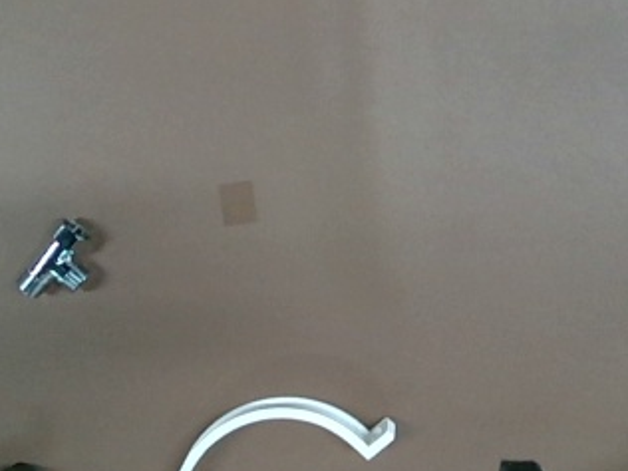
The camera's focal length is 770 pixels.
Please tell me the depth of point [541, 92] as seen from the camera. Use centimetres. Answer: Approx. 53.5 cm
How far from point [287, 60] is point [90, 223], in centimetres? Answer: Approx. 18.0 cm
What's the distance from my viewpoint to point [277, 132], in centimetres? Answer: Approx. 53.9 cm
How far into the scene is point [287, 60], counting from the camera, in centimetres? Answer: Approx. 53.2 cm
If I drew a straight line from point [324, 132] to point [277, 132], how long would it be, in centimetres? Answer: Approx. 3.3 cm
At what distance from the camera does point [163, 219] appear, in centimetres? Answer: Approx. 54.6 cm
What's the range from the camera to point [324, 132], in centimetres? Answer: Approx. 53.9 cm
